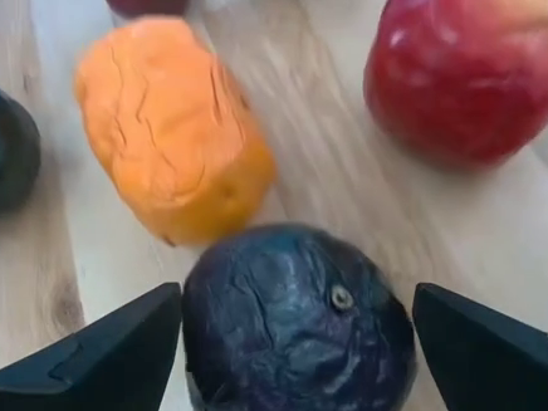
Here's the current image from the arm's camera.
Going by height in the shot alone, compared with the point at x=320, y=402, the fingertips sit higher.
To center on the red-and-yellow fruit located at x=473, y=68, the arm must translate right.
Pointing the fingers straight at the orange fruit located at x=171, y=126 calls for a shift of 0.039 metres left and 0.043 metres up.
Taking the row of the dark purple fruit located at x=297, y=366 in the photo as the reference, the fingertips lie above it.
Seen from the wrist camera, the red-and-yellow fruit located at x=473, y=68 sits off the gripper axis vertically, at 0.059 metres up.
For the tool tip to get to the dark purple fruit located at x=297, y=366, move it 0.004 metres left, 0.003 metres down and 0.024 metres back.
